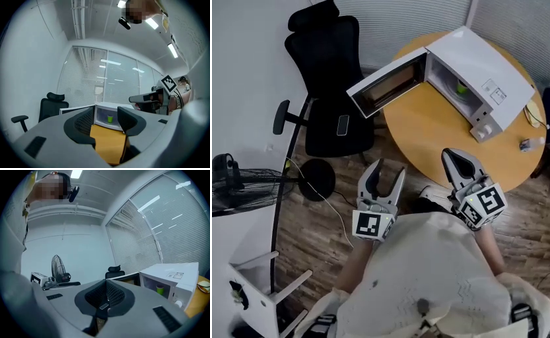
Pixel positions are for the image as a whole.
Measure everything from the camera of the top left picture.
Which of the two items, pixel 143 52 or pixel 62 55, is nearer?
pixel 62 55

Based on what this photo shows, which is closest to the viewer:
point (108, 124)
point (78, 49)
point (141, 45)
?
point (108, 124)

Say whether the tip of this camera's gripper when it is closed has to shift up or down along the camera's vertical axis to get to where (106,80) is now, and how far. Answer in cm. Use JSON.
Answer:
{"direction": "up", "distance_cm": 13.5}

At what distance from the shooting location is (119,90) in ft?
4.105

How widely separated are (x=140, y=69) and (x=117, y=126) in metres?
1.947

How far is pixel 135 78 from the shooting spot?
1447mm

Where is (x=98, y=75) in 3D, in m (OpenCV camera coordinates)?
(-0.166, -0.211, 1.206)

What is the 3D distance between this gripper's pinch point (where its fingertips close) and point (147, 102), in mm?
147

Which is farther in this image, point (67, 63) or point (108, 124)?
point (67, 63)

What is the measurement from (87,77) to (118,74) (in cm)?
83.7

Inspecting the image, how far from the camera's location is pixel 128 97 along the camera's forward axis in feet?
4.205

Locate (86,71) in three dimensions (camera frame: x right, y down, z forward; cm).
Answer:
(-44.9, -29.2, 116.4)

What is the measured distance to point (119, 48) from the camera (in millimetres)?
1539

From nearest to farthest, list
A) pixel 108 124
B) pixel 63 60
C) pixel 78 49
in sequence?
pixel 108 124 < pixel 63 60 < pixel 78 49

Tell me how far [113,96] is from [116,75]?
1.881 feet

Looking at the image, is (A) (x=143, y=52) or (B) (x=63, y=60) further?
(A) (x=143, y=52)

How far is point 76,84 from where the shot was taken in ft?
3.494

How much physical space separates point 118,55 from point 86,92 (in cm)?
144.4

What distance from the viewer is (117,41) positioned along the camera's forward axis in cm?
161.7

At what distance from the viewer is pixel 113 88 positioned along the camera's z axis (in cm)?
122.5

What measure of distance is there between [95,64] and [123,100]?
1223 millimetres

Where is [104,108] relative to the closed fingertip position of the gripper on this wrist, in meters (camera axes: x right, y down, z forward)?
(-0.013, 0.226, 0.408)

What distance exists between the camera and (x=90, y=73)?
1.176m

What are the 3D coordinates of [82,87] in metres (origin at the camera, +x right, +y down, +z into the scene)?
(-0.515, 0.106, 1.076)

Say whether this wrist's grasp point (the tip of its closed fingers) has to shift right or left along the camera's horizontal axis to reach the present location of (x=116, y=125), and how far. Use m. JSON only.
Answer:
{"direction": "right", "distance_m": 0.115}

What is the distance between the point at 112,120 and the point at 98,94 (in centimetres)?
67.7

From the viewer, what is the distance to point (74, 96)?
1000 millimetres
